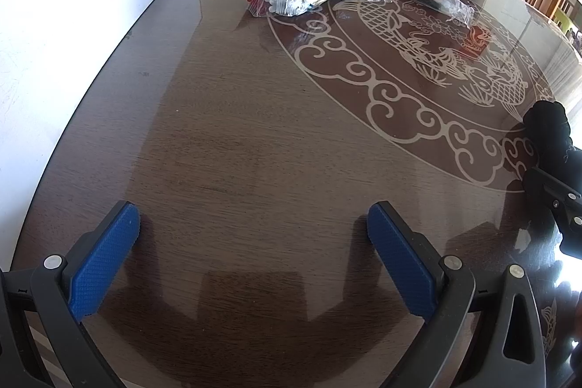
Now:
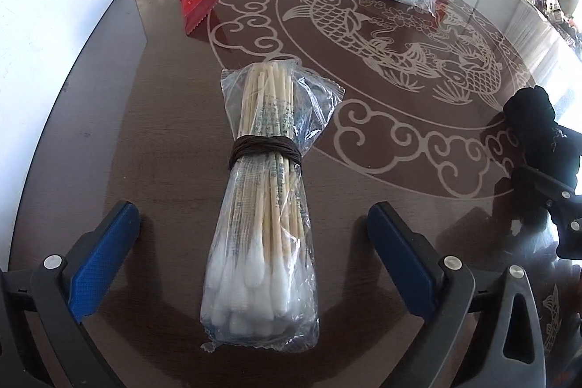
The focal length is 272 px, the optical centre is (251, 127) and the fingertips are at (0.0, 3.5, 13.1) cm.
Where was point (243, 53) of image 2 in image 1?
[294, 29]
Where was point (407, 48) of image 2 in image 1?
[440, 50]
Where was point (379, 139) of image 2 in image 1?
[406, 116]
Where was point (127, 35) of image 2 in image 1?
[184, 8]
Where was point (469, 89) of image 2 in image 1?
[493, 96]
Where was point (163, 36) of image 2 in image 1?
[217, 13]
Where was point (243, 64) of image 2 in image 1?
[293, 38]
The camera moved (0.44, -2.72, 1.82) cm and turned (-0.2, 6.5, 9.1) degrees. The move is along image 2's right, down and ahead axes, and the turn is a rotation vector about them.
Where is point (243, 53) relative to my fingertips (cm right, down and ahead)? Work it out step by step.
In image 1: (294, 29)
Lens distortion: too large to triangulate
Depth by eye ~ 17.7 cm
Right of the camera = (x - centre x) * depth / focal length = (243 - 251) * 17.7 / 272 = -0.5 cm
Down from the camera = (y - centre y) * depth / focal length = (53 - 127) * 17.7 / 272 = -4.8 cm
Offset = (right, down, depth) - fingertips = (-0.5, -4.8, 17.7) - (0.0, 3.5, 13.1) = (-0.5, -8.3, 4.6) cm
Between the fingers? no
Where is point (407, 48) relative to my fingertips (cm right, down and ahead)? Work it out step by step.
In image 1: (440, 50)
Lens distortion: too large to triangulate
Depth by eye ~ 18.6 cm
Right of the camera ~ 12.6 cm
Down from the camera ~ -6.4 cm
Offset = (right, down, depth) - fingertips = (12.6, -6.4, 18.6) - (0.0, 3.5, 13.1) = (12.6, -9.9, 5.5) cm
Between the fingers? no
